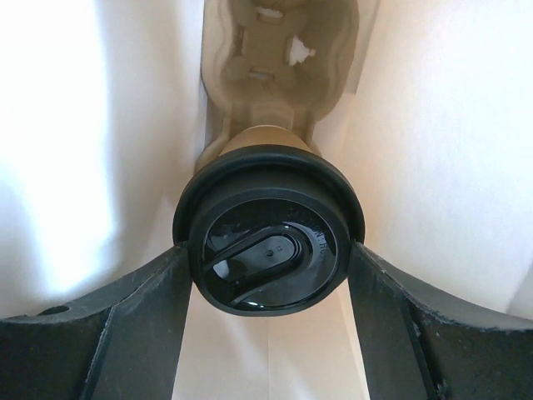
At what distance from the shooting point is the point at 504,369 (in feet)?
0.175

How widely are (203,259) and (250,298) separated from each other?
2.9 centimetres

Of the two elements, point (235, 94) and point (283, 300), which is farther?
point (235, 94)

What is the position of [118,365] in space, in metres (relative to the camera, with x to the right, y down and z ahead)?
(-0.035, 0.036, 0.073)

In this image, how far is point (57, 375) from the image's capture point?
2.22 inches

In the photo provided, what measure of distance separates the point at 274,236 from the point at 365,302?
4.3 centimetres

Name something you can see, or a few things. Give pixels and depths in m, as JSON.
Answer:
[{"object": "takeout coffee", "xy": [268, 229], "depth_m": 0.132}]

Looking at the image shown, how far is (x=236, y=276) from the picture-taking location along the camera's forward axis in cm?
14.5

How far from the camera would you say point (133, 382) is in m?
0.082

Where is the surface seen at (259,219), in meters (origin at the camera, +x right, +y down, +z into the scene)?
(-0.005, 0.006, 0.131)

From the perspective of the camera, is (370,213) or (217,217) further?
(370,213)

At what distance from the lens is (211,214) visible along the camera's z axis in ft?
0.416

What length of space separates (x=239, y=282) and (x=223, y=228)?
2.8 centimetres

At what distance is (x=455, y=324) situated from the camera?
6.2cm

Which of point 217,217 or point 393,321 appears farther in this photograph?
point 217,217

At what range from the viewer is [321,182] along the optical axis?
0.136 metres

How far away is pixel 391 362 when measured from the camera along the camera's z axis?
94mm

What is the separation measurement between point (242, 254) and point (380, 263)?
57mm
